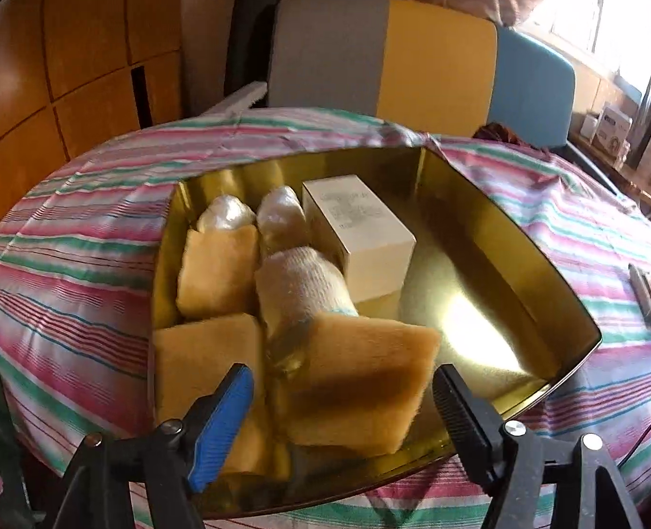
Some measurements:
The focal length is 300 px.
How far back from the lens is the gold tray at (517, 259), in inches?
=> I'd estimate 8.5 inches.
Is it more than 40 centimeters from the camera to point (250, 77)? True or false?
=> true
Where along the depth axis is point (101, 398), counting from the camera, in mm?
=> Approximately 151 millimeters.
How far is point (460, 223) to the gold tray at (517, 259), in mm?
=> That's roughly 79 millimeters.
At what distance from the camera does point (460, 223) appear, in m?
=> Around 0.281 meters.
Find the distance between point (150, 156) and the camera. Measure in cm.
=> I'd say 41.9 centimeters.
